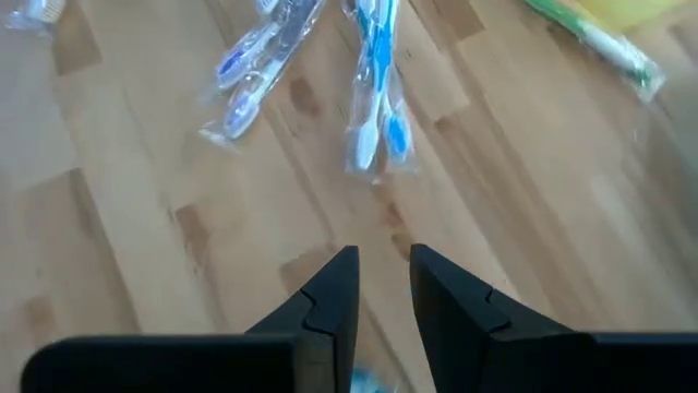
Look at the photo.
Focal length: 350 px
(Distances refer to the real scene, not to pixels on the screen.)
How far off is pixel (510, 15) from pixel (237, 286)? About 11.3 in.
Camera-to-pixel (510, 15) range? About 10.9 in.
Depth-wise, pixel (117, 322) or pixel (52, 83): which comes first? Pixel (117, 322).
